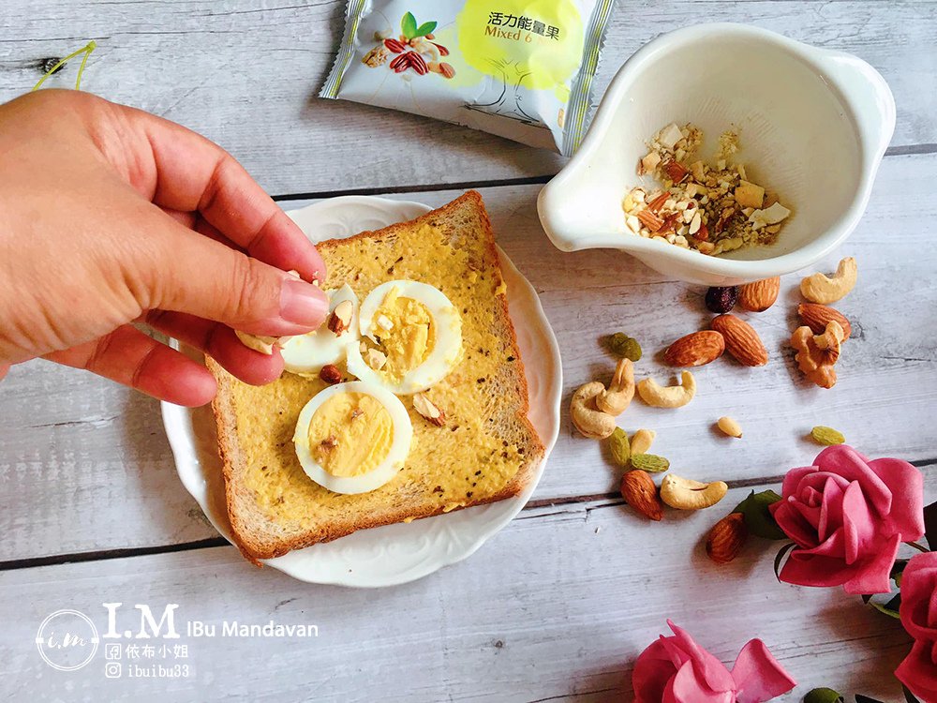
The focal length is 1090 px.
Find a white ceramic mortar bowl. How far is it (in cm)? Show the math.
Location: (777, 133)
Edge pixels: (541, 192), (892, 111)
Size in the image = √((892 - 541)² + (192 - 111)²) = 360 px
Real size ≈ 13.3 cm
Depth = focal length × real size / size in the image = 1090 × 13.3 / 360 = 40.3 cm
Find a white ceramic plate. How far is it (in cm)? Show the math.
Location: (395, 539)
Edge pixels: (286, 573), (513, 266)
Size in the image = √((513 - 286)² + (573 - 266)²) = 382 px
Real size ≈ 14.6 cm
Depth = focal length × real size / size in the image = 1090 × 14.6 / 382 = 41.7 cm
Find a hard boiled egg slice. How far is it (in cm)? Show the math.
Location: (407, 337)
Edge pixels: (374, 382), (439, 291)
Size in the image = √((439 - 374)² + (382 - 291)²) = 112 px
Real size ≈ 4.3 cm
Depth = focal length × real size / size in the image = 1090 × 4.3 / 112 = 41.8 cm
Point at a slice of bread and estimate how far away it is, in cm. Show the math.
Location: (438, 453)
Edge pixels: (246, 557), (499, 267)
Size in the image = √((499 - 246)² + (557 - 267)²) = 385 px
Real size ≈ 14.7 cm
Depth = focal length × real size / size in the image = 1090 × 14.7 / 385 = 41.6 cm
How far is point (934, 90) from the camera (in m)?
0.47
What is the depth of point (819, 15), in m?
0.47
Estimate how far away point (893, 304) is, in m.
0.46
